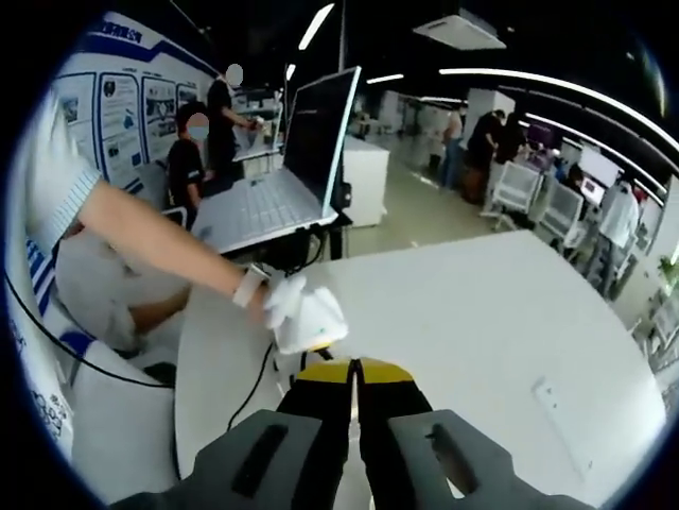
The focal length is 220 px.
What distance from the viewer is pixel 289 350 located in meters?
0.19

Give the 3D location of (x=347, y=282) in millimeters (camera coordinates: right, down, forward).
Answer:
(-7, 47, 459)

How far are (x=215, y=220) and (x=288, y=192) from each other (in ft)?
0.51

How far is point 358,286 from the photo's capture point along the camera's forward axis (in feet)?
1.48

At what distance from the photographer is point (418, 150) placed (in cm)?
402.2

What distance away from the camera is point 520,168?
185.1 cm

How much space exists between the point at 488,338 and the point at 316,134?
490mm

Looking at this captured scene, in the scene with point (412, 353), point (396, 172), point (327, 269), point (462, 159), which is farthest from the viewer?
point (396, 172)

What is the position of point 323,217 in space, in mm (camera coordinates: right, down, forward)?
(-44, -66, 349)

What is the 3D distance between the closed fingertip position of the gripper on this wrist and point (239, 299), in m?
0.19

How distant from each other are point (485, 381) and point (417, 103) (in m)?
4.78

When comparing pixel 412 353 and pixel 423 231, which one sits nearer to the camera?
pixel 412 353

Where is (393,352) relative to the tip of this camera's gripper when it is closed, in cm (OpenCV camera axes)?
(5.6, 9.3, 20.5)

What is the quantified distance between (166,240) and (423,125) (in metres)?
4.71

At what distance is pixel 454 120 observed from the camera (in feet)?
9.13

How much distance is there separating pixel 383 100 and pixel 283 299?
4.81m

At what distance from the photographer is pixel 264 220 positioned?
1.153ft

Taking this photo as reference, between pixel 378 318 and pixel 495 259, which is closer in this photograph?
pixel 378 318

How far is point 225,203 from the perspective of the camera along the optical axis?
0.42 metres

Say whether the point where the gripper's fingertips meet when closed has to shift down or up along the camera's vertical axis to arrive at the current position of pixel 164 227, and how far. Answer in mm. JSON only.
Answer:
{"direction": "up", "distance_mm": 92}

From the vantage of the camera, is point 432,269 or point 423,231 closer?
point 432,269

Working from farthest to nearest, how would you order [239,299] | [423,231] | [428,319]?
1. [423,231]
2. [428,319]
3. [239,299]

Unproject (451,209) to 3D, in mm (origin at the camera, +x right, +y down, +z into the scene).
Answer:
(1277, -627, 2616)

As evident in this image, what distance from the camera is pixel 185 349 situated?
0.29 meters

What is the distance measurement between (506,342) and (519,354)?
0.125 feet

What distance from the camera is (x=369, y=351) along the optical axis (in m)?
0.33

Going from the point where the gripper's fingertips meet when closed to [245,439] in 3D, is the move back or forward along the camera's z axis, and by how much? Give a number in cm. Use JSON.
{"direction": "back", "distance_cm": 8.4}
